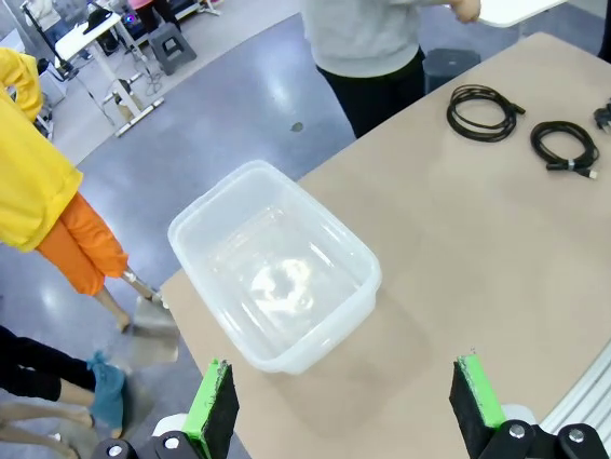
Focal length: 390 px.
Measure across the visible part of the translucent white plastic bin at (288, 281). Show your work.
True size ≈ 21.3 cm
Opposite edges: (214, 315), (334, 216)
Apparent size = √((334 − 214)² + (315 − 216)²) = 156 px
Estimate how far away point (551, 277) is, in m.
0.550
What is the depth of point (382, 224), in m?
0.662
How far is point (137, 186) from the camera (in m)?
2.393
